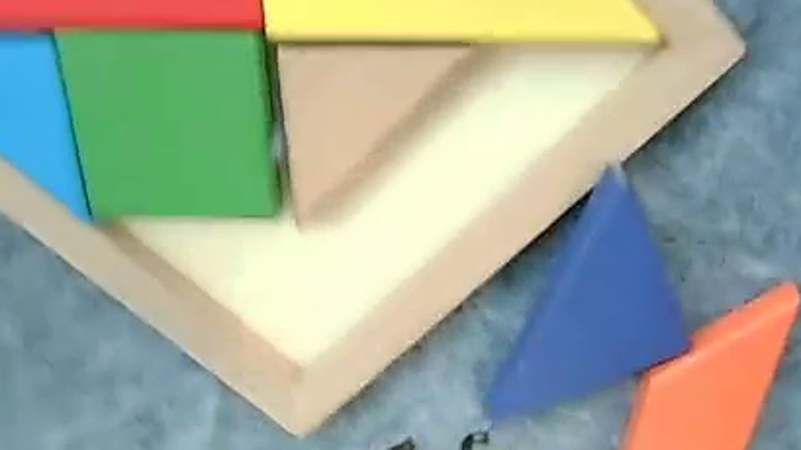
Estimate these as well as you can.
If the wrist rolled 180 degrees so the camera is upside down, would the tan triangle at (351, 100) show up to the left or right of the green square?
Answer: left
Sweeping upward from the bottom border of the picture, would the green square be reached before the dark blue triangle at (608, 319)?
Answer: no
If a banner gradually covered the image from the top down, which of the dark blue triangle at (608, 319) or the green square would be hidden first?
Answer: the green square
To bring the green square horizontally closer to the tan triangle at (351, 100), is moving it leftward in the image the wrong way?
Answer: yes
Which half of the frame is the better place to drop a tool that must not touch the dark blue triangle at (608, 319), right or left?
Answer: left
